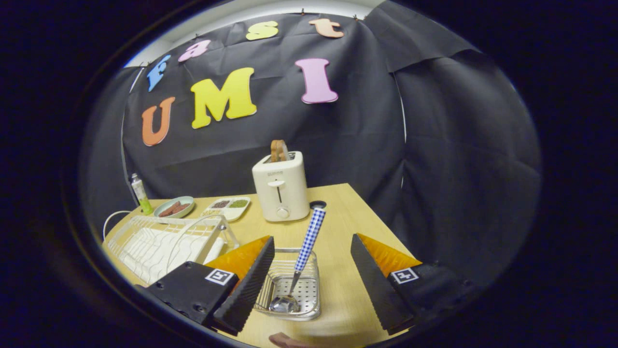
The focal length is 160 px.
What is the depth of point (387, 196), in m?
0.819
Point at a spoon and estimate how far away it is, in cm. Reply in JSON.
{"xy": [306, 248], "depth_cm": 13.7}
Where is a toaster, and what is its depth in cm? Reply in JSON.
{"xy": [281, 191], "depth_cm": 34.9}
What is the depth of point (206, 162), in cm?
61.3
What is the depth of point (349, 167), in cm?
73.7
